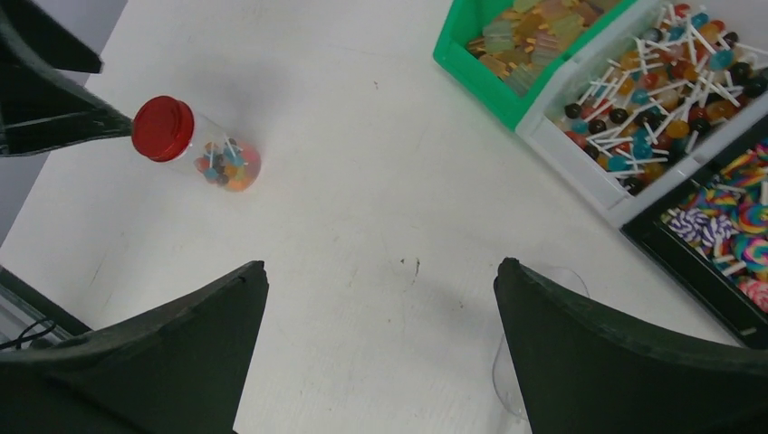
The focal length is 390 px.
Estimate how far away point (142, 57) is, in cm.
58.6
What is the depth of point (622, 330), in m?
0.080
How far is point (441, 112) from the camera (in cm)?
41.8
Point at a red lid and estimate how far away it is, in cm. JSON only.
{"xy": [164, 122], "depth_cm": 36.7}
